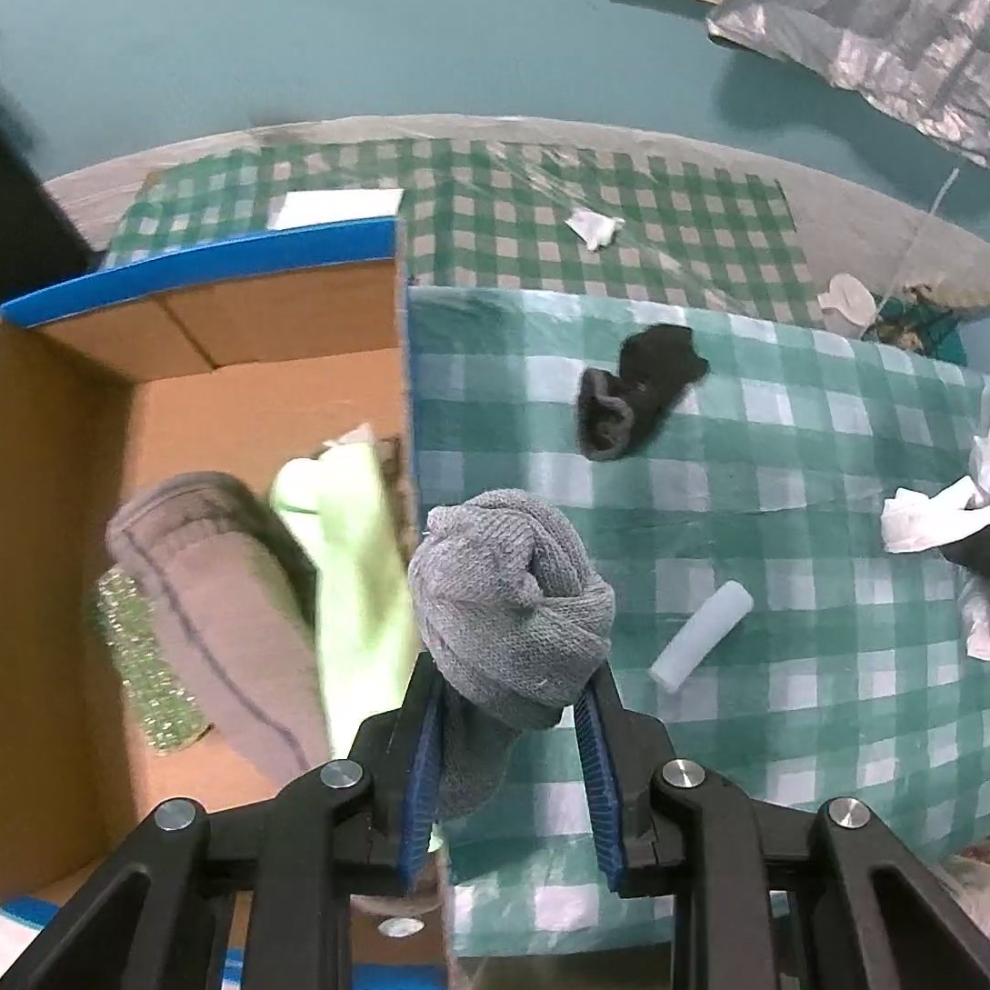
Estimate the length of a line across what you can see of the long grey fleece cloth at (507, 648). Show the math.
Actual span ≈ 3.2 cm
Endpoints: (434, 659), (609, 635)
Span in pixels = √((609 − 434)² + (659 − 635)²) = 177 px
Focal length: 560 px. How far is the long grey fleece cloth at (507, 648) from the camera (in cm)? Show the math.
Distance from the camera = focal length × actual span ÷ span in pixels = 560 × 3.2 ÷ 177 = 10.1 cm
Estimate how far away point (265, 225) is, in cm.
71.6
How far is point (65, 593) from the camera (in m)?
0.245
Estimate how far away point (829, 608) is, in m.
0.298
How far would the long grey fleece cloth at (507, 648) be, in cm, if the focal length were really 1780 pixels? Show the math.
Distance from the camera = focal length × actual span ÷ span in pixels = 1780 × 3.2 ÷ 177 = 32.2 cm
